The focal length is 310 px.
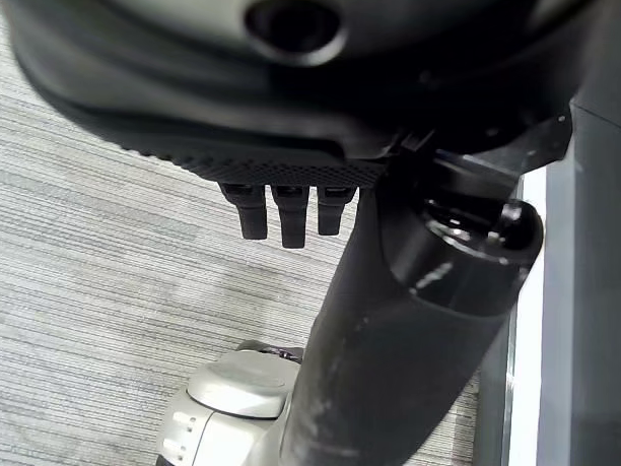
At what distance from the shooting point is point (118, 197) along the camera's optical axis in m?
0.576

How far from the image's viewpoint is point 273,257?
601mm

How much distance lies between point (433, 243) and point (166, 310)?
57.1 cm

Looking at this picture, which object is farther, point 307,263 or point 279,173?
point 307,263

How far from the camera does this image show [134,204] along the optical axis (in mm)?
579

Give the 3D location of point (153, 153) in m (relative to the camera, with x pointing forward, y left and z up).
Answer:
(0.070, 0.034, 0.017)

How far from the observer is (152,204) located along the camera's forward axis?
0.584 m

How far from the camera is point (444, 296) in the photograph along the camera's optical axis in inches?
2.48

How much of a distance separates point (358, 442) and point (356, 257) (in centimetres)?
5.4

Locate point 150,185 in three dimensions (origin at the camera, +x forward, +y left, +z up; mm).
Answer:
(592, 293, 87)

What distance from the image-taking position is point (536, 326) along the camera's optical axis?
1.582 feet

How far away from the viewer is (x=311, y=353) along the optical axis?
0.311 ft

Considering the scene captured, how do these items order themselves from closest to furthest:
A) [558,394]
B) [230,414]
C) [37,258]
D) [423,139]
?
1. [423,139]
2. [230,414]
3. [558,394]
4. [37,258]

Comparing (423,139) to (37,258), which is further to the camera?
(37,258)

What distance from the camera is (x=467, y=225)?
6.2 cm

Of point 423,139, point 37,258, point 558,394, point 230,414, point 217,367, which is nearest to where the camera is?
point 423,139

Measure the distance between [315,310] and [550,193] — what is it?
1.581 ft

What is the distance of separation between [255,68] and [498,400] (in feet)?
2.013

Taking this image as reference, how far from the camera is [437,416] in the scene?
8.0 cm

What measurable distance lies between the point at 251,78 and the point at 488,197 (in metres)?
0.050

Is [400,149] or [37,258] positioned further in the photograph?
[37,258]

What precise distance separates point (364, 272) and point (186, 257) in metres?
0.553

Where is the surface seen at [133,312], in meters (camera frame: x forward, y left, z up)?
(0.536, 0.296, -0.133)
